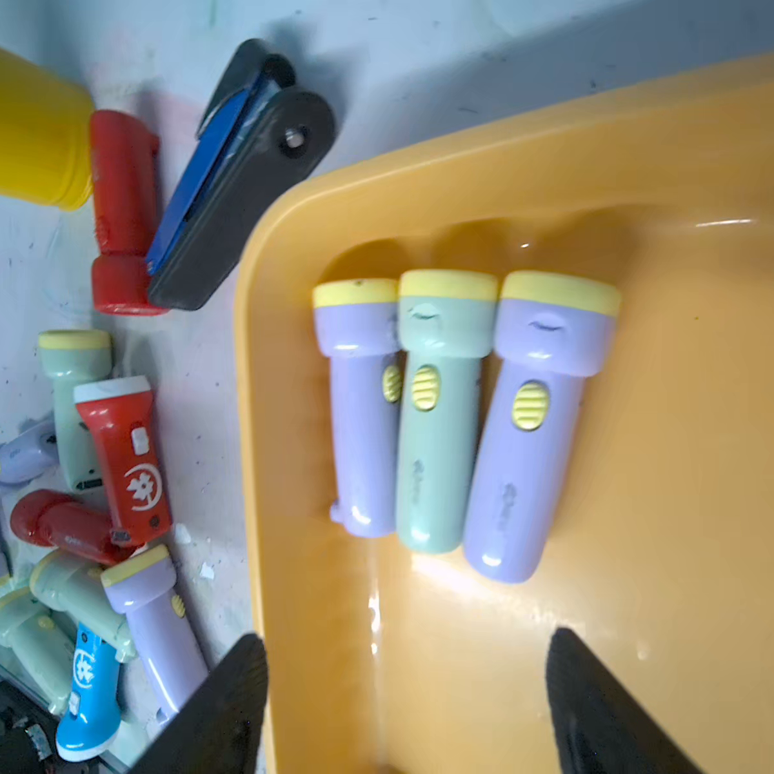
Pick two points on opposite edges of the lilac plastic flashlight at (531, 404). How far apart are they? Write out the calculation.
Real size ≈ 12.0 cm
Endpoints: (486, 576), (566, 276)
Apparent size = √((566 - 486)² + (576 - 276)²) = 310 px
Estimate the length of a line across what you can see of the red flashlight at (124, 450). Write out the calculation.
Real size ≈ 11.7 cm
Endpoints: (110, 379), (143, 543)
Apparent size = √((143 - 110)² + (543 - 379)²) = 167 px
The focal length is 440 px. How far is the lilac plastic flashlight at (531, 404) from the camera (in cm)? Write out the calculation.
Distance = focal length × real size / apparent size = 440 × 12.0 / 310 = 17.0 cm
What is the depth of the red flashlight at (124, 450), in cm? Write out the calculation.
Distance = focal length × real size / apparent size = 440 × 11.7 / 167 = 30.8 cm
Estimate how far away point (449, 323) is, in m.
0.183
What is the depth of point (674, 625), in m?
0.192
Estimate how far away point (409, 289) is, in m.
0.188
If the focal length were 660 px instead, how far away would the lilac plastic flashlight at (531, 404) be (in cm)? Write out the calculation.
Distance = focal length × real size / apparent size = 660 × 12.0 / 310 = 25.5 cm
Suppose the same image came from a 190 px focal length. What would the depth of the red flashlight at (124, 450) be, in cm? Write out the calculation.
Distance = focal length × real size / apparent size = 190 × 11.7 / 167 = 13.3 cm
